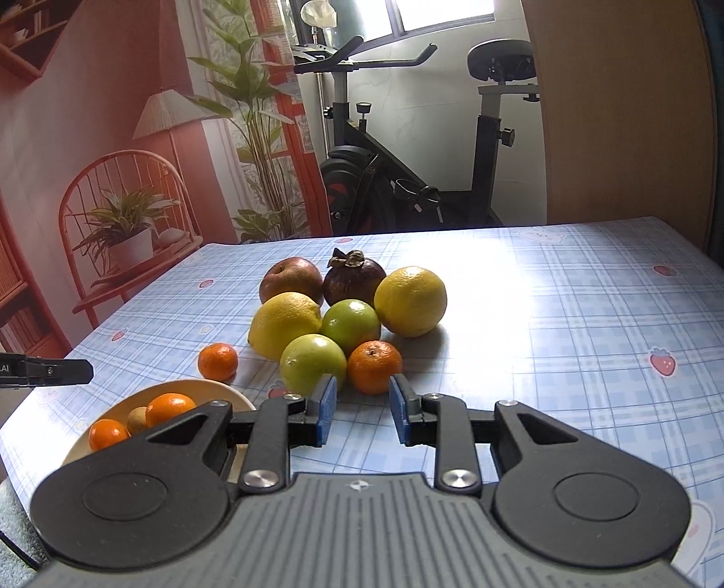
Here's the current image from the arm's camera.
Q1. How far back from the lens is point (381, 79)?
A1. Approximately 1.202 m

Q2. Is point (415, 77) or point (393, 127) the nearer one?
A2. Point (415, 77)

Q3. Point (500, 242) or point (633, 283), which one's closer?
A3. Point (633, 283)

